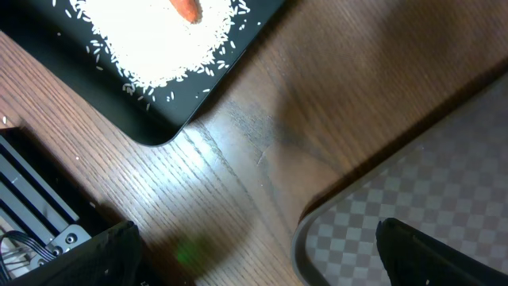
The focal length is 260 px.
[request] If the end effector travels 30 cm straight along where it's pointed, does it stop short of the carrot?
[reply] No
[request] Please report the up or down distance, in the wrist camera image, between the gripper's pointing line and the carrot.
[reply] Up 7.5 cm
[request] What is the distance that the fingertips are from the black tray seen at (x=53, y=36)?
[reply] Around 24.7 cm
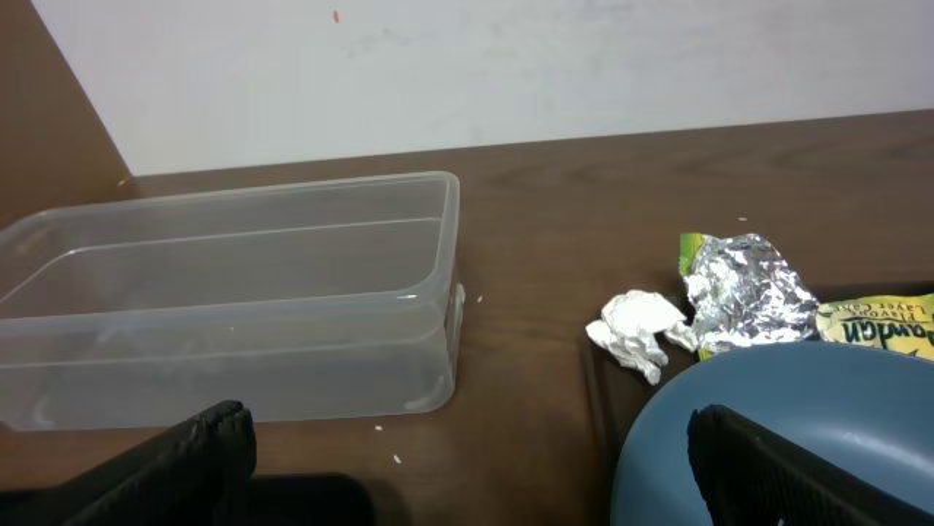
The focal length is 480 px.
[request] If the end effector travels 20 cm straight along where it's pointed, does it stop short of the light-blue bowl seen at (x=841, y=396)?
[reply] No
